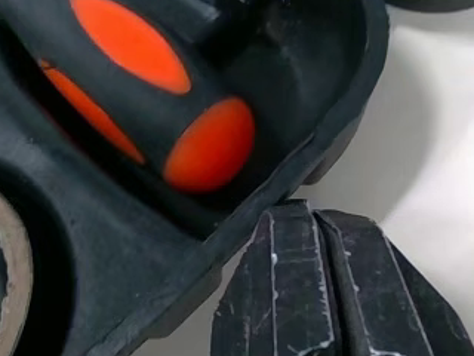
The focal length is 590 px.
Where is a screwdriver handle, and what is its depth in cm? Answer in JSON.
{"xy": [145, 89], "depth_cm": 12.0}
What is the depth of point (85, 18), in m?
0.12
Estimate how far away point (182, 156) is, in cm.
12.5
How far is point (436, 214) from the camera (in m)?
0.14
